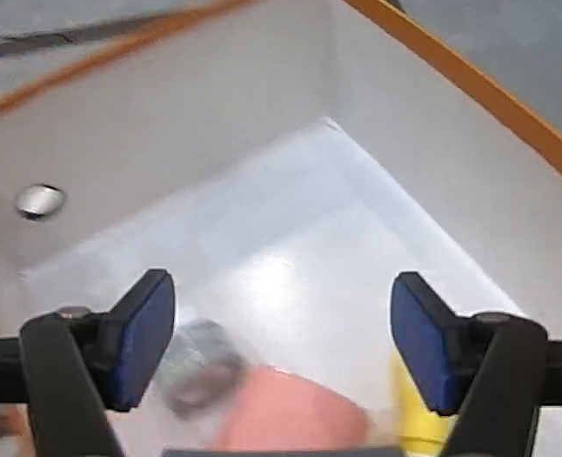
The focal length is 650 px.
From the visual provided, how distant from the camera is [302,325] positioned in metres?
0.326

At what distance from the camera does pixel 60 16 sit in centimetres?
118.7

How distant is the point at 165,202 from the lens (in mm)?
369

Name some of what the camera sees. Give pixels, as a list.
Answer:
- small jar [199,364]
- yellow-capped bottle [412,416]

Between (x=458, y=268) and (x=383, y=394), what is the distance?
8.1 centimetres

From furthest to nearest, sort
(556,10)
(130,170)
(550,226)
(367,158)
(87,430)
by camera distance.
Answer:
(556,10), (367,158), (130,170), (550,226), (87,430)

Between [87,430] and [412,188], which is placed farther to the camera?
[412,188]

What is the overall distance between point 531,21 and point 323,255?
937 millimetres

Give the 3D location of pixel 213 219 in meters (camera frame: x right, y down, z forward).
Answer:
(-0.038, -0.005, 0.364)

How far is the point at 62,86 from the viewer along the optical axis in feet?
0.908

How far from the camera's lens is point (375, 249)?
1.139ft

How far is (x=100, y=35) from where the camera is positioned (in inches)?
44.83

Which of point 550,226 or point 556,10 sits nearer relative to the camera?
point 550,226

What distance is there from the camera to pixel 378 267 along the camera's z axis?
34.1cm

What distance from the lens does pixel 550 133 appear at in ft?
0.762

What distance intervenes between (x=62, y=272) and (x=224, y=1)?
17.2cm

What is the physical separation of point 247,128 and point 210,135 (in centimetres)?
2.4

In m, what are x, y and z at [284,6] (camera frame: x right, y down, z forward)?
(0.002, -0.112, 0.317)
